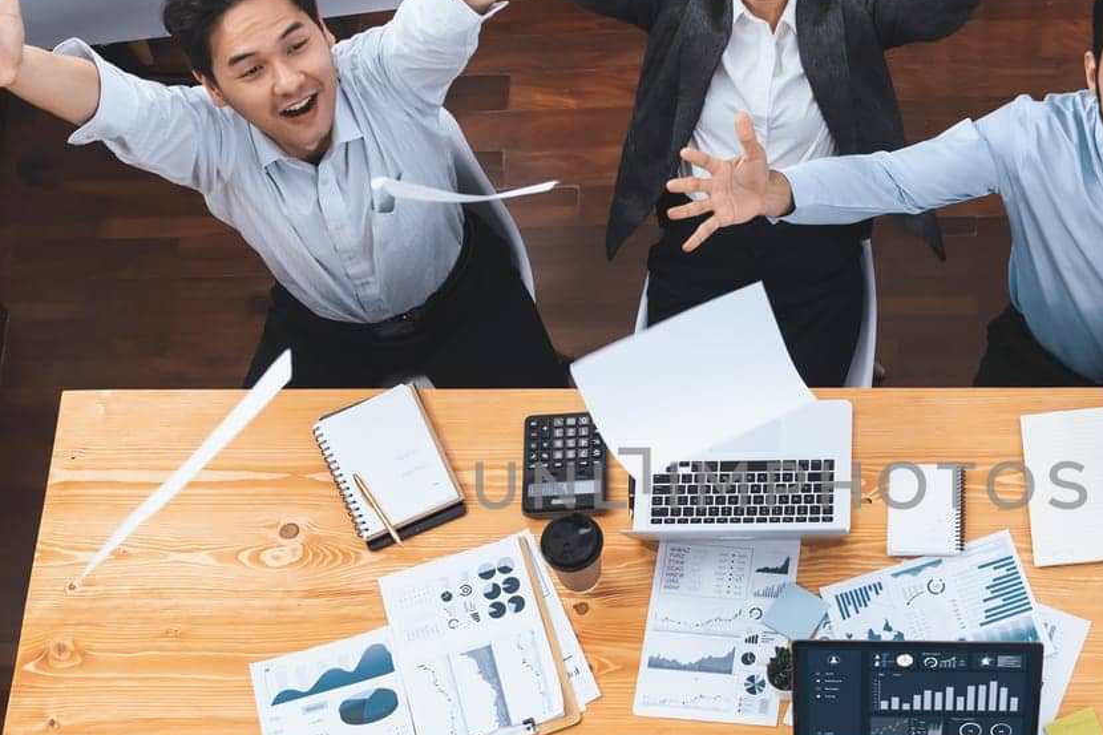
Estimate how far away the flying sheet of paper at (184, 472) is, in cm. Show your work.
Edge pixels: (291, 362), (73, 590)
Actual size ≈ 42.1 cm
Size in the image = √((291 − 73)² + (590 − 362)²) = 315 px
Focal length ≈ 1670 px
Distance from the camera = focal length × actual size ÷ size in the image = 1670 × 42.1 ÷ 315 = 223.2 cm
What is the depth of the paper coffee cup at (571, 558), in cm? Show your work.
Edge pixels: (572, 513), (572, 591)
Actual size ≈ 10.1 cm
Size in the image = 591 − 513 = 78 px
Distance from the camera = focal length × actual size ÷ size in the image = 1670 × 10.1 ÷ 78 = 216.2 cm
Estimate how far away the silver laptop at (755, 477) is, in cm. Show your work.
Edge pixels: (632, 481), (853, 481)
Actual size ≈ 29.2 cm
Size in the image = 853 − 632 = 221 px
Distance from the camera = focal length × actual size ÷ size in the image = 1670 × 29.2 ÷ 221 = 220.7 cm
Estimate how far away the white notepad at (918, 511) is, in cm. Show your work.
Edge pixels: (923, 464), (923, 557)
Actual size ≈ 12.5 cm
Size in the image = 557 − 464 = 93 px
Distance from the camera = focal length × actual size ÷ size in the image = 1670 × 12.5 ÷ 93 = 224.5 cm
